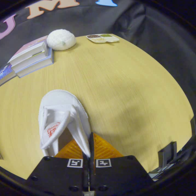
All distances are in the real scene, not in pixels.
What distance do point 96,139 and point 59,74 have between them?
25.3cm

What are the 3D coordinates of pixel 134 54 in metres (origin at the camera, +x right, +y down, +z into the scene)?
(0.172, -0.235, 0.345)

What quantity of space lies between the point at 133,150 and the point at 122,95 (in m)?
0.162

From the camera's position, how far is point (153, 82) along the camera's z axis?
259 mm

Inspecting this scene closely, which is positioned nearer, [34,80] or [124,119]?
[124,119]

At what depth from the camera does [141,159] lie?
14.2 centimetres

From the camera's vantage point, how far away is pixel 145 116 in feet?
0.660

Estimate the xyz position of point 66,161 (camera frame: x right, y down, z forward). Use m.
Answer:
(-0.028, 0.069, 0.060)

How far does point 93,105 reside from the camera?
0.702 feet

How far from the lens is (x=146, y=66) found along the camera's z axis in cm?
30.0

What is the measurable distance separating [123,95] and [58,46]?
1.167 ft

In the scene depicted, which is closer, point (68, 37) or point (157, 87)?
point (157, 87)

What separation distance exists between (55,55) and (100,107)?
0.337 meters

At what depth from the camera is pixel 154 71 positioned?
11.42 inches

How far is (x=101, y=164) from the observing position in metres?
0.058

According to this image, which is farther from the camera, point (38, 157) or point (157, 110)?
point (157, 110)

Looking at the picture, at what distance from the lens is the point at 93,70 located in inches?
10.93
